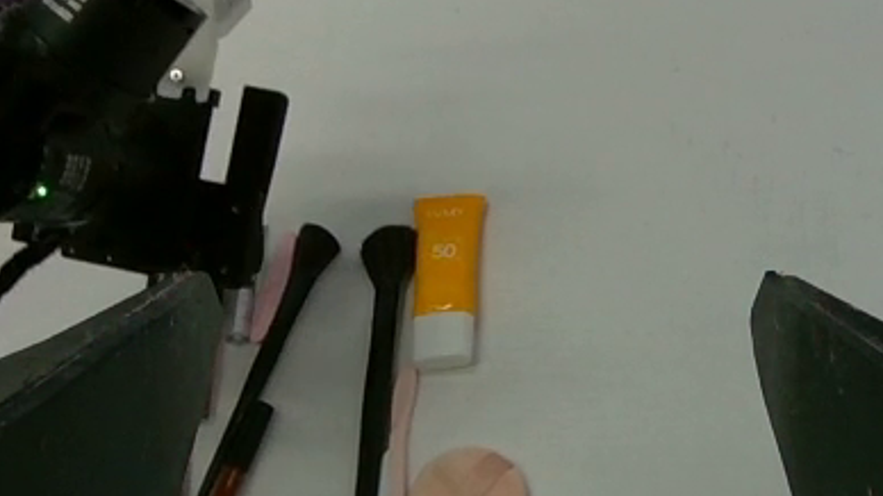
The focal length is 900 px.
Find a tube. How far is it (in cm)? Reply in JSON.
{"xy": [449, 221], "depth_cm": 53.5}
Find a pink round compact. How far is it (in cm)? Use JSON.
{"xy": [469, 494], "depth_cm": 43.8}
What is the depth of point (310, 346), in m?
0.516
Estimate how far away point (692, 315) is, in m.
0.483
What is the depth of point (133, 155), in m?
0.370
